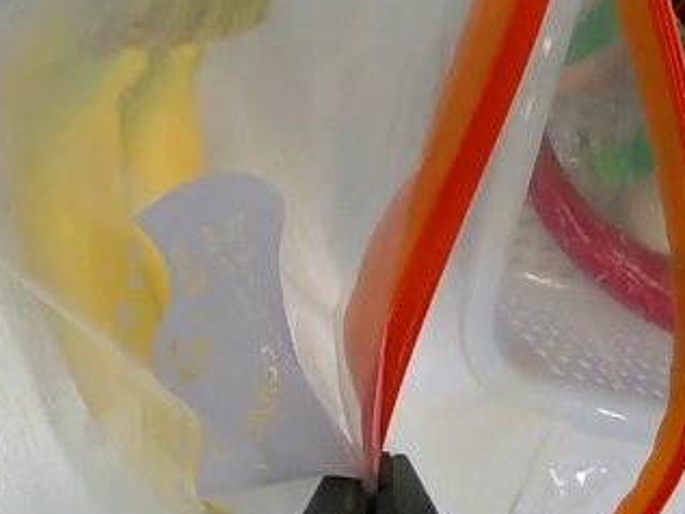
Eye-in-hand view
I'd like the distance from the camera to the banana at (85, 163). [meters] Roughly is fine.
approx. 0.33 m
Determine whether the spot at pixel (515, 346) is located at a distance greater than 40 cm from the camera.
no
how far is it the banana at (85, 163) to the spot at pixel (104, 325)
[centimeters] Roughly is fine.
approx. 6 cm
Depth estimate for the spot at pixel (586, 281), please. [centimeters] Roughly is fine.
approx. 41 cm
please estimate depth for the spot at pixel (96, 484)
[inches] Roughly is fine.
approx. 15 in
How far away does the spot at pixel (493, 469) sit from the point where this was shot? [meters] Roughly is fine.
approx. 0.43 m
